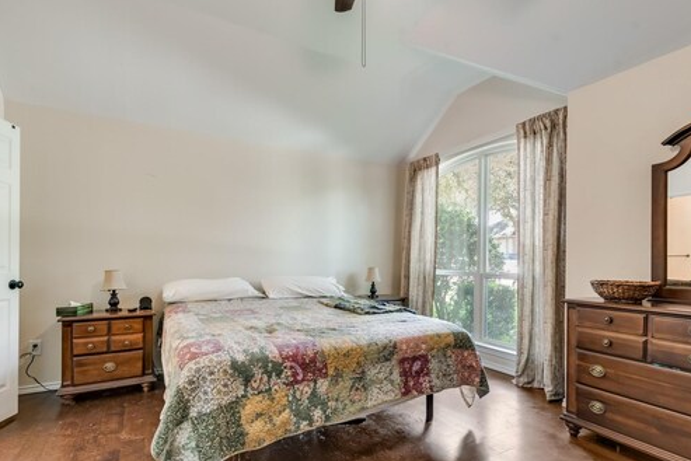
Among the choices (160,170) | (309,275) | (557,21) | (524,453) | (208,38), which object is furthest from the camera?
(309,275)

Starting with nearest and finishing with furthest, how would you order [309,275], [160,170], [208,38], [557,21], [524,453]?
[524,453] → [557,21] → [208,38] → [160,170] → [309,275]

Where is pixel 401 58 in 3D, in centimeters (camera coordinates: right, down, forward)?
(53, -162, 352)

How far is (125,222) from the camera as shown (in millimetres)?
3485

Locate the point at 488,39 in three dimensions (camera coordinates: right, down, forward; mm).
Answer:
(1050, -1393, 2750)

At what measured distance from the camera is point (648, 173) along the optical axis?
2.42m

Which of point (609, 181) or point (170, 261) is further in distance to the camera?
point (170, 261)

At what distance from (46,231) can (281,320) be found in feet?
7.65

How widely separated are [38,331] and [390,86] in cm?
406

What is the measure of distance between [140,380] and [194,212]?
1666mm

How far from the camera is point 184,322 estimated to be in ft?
7.87

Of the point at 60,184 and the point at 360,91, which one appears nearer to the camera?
the point at 60,184

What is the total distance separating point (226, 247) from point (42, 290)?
5.26 ft

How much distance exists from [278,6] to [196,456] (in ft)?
9.66

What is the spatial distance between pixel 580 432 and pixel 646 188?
5.45 ft

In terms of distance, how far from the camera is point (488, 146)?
12.9 feet

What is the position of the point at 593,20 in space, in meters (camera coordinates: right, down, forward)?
(1.58, -1.33, 2.39)

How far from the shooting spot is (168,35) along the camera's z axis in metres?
3.03

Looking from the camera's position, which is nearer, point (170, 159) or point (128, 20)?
point (128, 20)

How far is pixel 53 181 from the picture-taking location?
3236mm

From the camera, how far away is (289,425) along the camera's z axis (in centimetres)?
175

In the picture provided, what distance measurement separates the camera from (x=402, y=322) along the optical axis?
2.50 m

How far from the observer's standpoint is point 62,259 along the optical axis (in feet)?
10.5
